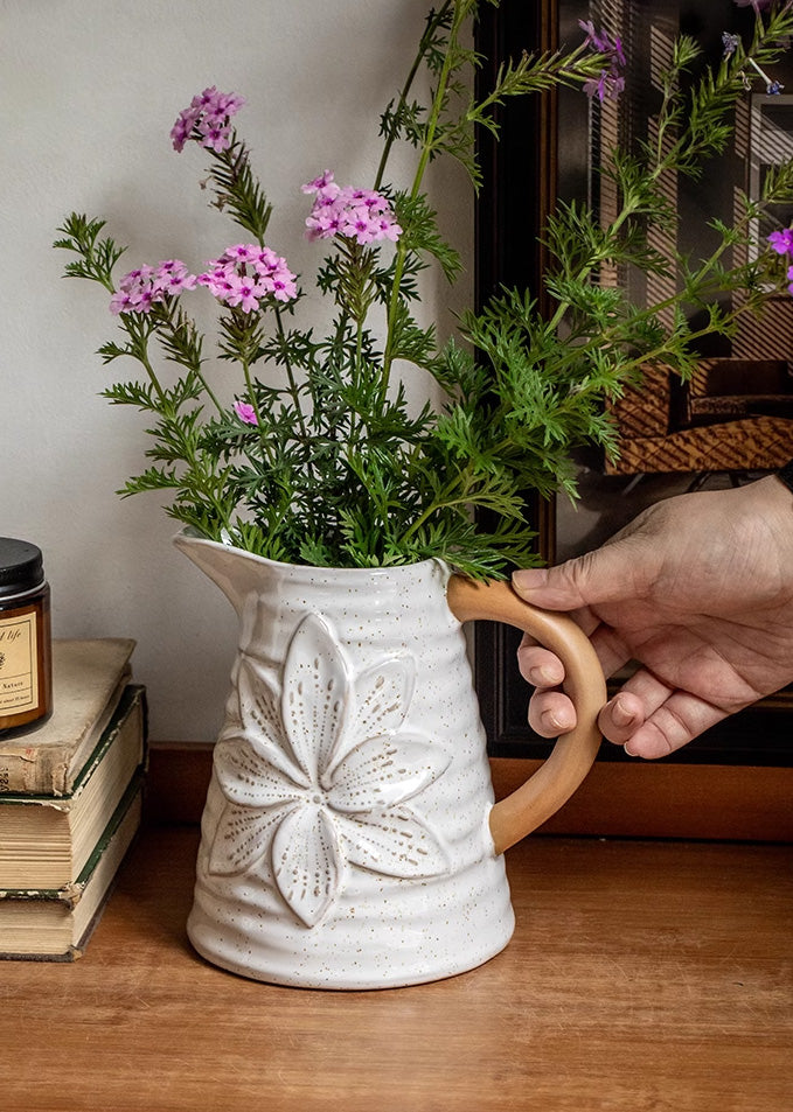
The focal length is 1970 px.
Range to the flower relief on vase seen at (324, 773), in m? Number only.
0.892
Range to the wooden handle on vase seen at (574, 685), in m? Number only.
0.912
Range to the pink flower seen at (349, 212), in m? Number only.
0.865
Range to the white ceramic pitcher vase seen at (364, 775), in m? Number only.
0.891
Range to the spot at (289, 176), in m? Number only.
1.035
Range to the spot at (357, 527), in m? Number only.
0.903
